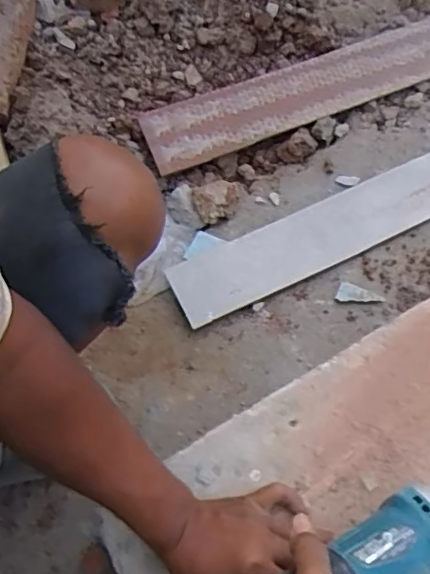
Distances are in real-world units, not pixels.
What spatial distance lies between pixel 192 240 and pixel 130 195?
0.380 m

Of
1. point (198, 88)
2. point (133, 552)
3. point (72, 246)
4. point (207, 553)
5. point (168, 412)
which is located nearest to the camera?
point (72, 246)

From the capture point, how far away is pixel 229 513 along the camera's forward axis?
0.499 m

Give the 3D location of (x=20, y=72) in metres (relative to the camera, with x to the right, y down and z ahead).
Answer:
(-0.268, -0.295, 0.763)

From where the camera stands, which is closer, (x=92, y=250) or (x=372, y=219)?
(x=92, y=250)

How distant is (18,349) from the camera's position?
0.370m

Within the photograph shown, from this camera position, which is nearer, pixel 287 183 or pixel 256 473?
pixel 256 473

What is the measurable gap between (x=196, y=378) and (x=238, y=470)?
0.579 feet

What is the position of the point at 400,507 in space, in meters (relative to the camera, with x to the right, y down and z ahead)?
(0.146, 0.172, 0.452)

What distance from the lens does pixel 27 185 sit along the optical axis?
404mm

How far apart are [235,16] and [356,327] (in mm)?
525

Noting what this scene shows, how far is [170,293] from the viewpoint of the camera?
76.5 cm

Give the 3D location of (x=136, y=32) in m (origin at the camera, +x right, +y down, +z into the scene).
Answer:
(-0.122, -0.395, 0.853)

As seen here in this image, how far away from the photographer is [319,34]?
0.895m

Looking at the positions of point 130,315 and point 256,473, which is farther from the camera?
point 130,315

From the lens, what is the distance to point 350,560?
41.8 centimetres

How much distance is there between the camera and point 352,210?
78.4 centimetres

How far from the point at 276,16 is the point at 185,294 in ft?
1.606

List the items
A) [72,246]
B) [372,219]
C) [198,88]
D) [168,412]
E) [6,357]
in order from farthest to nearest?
1. [198,88]
2. [372,219]
3. [168,412]
4. [72,246]
5. [6,357]

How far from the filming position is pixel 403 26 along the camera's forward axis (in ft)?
2.972

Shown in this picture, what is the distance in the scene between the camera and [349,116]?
0.877 meters

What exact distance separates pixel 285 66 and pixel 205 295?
0.405 meters

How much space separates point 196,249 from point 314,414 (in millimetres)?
301
